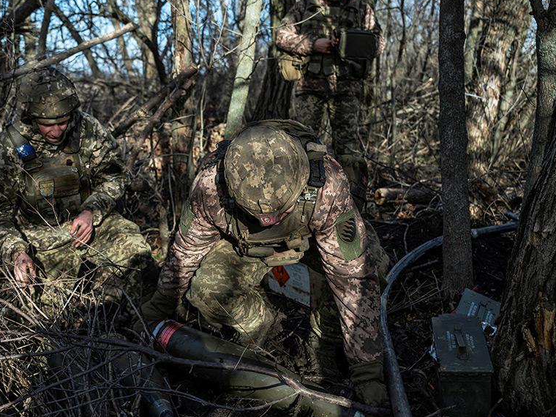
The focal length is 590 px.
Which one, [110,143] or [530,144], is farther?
[530,144]

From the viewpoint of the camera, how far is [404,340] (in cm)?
371

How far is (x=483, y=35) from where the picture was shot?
6795 mm

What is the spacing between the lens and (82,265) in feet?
14.8

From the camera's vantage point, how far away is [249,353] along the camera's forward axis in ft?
10.8

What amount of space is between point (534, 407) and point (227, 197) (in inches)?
69.6

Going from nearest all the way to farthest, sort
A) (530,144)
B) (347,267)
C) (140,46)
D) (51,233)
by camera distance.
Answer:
(347,267) < (51,233) < (530,144) < (140,46)

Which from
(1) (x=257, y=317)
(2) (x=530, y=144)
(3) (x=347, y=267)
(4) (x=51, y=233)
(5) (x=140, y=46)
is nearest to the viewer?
(3) (x=347, y=267)

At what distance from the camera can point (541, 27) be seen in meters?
3.32

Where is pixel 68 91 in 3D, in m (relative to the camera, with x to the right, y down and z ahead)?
(-1.47, -0.82, 4.07)

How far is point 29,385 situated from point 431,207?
3.62 metres

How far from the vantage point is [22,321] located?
10.9 ft

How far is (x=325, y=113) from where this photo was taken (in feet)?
19.0

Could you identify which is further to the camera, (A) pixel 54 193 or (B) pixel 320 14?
(B) pixel 320 14

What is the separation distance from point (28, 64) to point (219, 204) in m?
3.14

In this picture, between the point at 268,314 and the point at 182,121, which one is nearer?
the point at 268,314

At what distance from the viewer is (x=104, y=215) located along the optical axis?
170 inches

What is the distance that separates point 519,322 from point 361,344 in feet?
2.46

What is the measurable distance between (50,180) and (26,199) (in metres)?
0.25

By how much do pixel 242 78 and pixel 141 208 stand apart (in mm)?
1900

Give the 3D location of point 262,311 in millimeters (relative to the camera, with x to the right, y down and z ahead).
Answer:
(-98, 629, 3607)

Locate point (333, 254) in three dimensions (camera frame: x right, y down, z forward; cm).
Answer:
(28, 23, 300)

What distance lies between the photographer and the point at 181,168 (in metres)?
5.42
